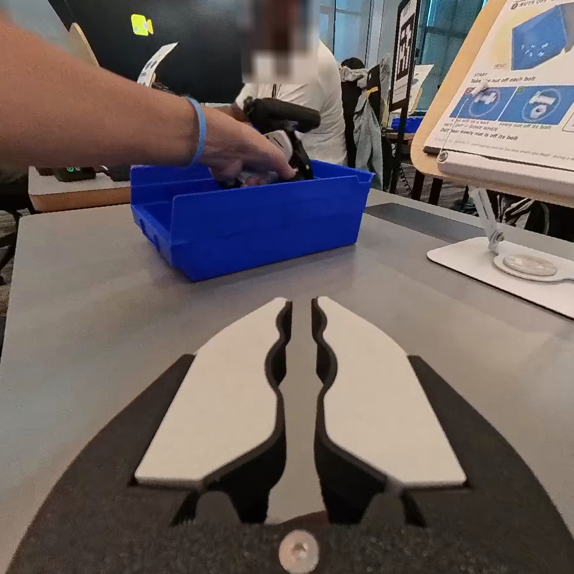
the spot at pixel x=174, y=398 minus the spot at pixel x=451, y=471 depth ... 0.02 m.
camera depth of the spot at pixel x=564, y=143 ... 0.31 m.
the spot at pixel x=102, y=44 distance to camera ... 3.31 m.
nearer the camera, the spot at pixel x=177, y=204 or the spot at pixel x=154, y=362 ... The spot at pixel x=154, y=362.
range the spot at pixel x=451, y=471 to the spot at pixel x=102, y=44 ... 4.23 m.
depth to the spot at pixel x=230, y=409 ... 0.08 m.
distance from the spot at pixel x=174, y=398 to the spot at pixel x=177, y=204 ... 0.30 m.
